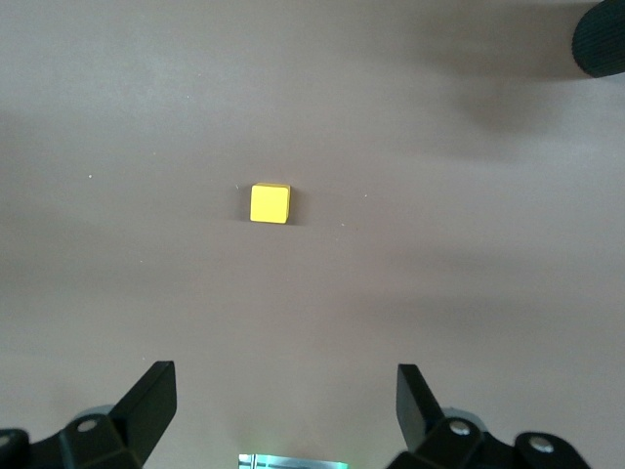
Pixel <313, 443> vs pixel <576, 205>: is the first one nearer the camera?

no

Distance of pixel <436, 206> from the lens in centimeters? Round it.

about 57 centimeters

Depth-wise, how much farther is pixel <515, 413> than pixel <120, 434> in centimeters? Round it.

about 54 centimeters

How far into the scene is pixel <475, 82>, counting from the camera in centimeters? Round it.

about 53 centimeters

